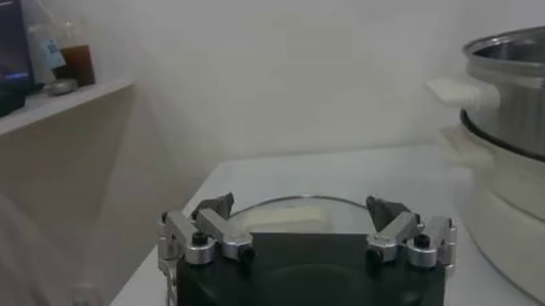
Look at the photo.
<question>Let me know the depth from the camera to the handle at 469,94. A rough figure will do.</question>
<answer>Depth: 291mm.</answer>
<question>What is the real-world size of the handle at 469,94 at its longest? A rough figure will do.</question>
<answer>I'd guess 65mm.</answer>
